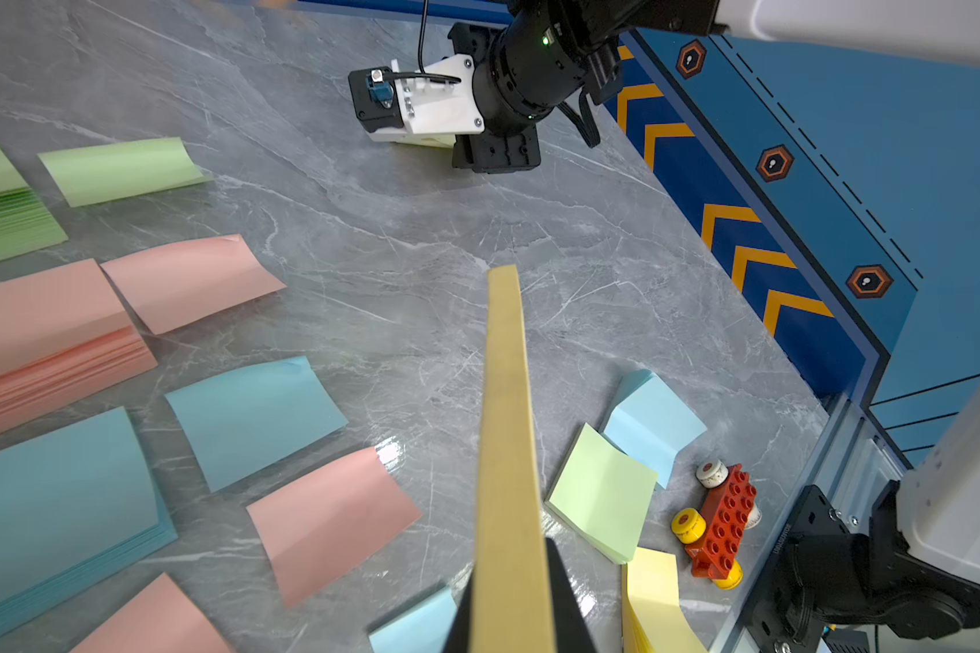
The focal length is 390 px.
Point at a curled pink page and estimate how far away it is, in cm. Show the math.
Position in the image: (188, 279)
Endpoints: (180, 242), (207, 315)
Apparent span = √((207 - 180)² + (315 - 242)²) = 78 px
Actual span ≈ 5.0 cm
Distance from the camera = focal length · actual span / apparent span = 390 · 5.0 / 78 = 25.0 cm
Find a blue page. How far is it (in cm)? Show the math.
Position in the image: (257, 411)
Endpoints: (237, 369), (280, 459)
Apparent span = √((280 - 237)² + (459 - 369)²) = 100 px
Actual span ≈ 6.2 cm
Distance from the camera = focal length · actual span / apparent span = 390 · 6.2 / 100 = 24.2 cm
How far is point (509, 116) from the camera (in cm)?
29.7
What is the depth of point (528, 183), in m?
0.47
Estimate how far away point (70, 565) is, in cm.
17.3
